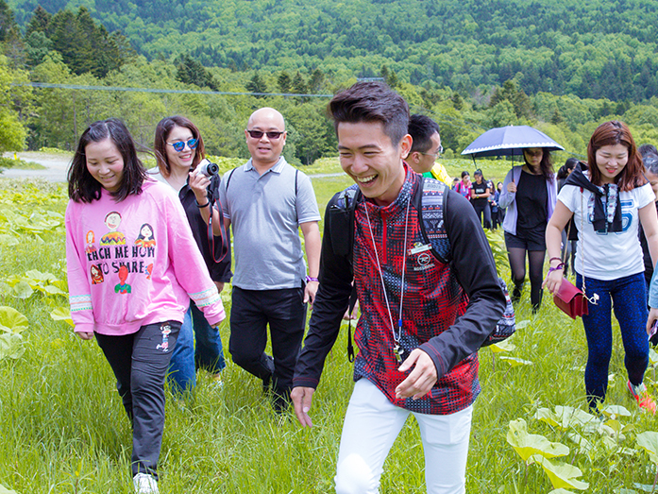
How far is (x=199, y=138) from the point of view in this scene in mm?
5476

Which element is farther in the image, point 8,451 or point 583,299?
point 583,299

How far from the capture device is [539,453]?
2.98 metres

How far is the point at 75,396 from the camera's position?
450cm

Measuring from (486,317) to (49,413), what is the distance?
3090 millimetres

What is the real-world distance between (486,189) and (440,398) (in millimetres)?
13542

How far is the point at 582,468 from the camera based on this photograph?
3531 mm

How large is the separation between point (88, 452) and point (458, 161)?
194 feet

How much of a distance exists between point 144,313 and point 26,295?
4388 mm

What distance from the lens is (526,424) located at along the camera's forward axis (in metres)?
3.61

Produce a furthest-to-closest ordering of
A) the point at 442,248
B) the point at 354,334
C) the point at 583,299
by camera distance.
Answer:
the point at 583,299 > the point at 354,334 > the point at 442,248

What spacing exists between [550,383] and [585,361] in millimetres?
983

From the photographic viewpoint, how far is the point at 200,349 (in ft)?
17.6

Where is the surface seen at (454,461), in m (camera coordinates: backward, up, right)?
(-2.32, -0.73, 0.43)

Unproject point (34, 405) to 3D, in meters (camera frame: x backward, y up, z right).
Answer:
(-4.37, -0.96, -1.75)

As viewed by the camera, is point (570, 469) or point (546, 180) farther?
point (546, 180)

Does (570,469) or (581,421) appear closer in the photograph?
(570,469)

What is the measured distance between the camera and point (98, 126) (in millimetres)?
3759

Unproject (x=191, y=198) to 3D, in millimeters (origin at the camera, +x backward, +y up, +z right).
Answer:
(-5220, 340, -978)

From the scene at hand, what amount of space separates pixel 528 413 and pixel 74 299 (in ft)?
9.29

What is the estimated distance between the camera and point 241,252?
4628 mm

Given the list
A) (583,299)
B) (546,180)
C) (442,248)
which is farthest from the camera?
(546,180)

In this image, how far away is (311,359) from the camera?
263 centimetres
